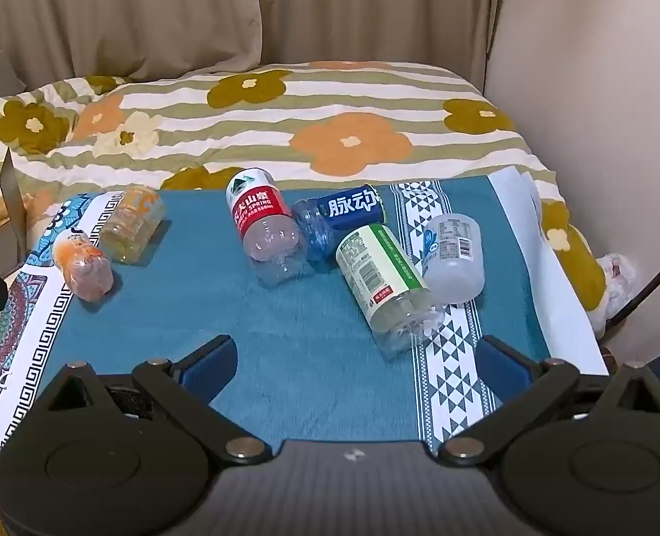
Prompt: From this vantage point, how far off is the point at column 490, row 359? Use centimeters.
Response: Its depth is about 11.9 cm.

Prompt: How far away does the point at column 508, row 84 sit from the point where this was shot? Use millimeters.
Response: About 1098 mm from the camera.

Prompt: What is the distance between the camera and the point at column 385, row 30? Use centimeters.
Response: It's about 123.0 cm away.

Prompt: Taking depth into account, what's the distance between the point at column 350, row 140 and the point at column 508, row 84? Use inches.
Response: I'd say 27.9 in.

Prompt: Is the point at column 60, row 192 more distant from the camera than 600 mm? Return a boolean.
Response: true

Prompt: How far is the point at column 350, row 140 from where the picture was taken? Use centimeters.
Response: That's 87.1 cm.

